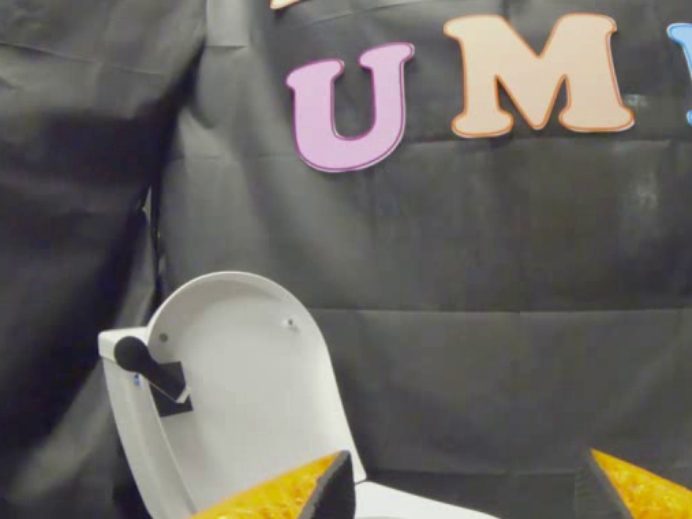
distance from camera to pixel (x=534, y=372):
712 mm
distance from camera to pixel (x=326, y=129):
897 mm
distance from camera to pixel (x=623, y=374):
648 mm
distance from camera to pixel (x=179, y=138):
1018 mm
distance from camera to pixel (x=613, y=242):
661 mm
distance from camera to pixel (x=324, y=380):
724 mm
